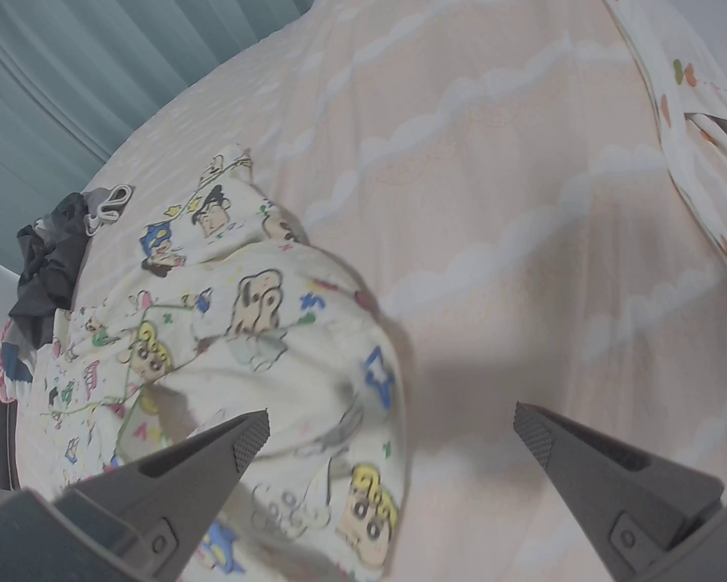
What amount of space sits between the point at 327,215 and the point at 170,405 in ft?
0.565

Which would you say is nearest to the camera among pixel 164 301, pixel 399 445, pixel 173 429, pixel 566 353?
pixel 566 353

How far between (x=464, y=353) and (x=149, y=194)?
52.4 cm

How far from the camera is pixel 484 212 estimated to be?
0.317 ft

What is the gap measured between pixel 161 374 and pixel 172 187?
0.290 m

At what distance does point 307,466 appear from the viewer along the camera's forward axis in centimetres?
12.2

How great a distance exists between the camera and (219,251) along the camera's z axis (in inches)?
7.36

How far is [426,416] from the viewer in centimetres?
10.0

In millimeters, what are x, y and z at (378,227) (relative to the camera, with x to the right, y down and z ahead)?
(7, -30, 122)

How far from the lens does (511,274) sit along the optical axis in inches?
3.48

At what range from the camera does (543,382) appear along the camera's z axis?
0.249 feet

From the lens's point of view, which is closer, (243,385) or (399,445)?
(399,445)

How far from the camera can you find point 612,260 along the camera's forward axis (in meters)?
0.087

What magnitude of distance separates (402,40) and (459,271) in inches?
5.81

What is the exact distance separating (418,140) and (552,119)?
0.063 metres

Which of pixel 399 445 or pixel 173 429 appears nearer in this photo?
pixel 399 445

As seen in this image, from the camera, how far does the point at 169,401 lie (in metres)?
0.159

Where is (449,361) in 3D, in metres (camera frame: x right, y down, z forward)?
(0.033, 0.028, 0.099)

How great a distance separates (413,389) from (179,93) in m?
1.558

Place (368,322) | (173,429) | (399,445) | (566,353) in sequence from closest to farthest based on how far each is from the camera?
(566,353)
(399,445)
(368,322)
(173,429)

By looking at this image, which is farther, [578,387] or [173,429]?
[173,429]

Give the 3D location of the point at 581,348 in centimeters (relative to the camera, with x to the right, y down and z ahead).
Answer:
(8.7, 2.4, 8.5)

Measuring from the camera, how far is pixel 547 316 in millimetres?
79
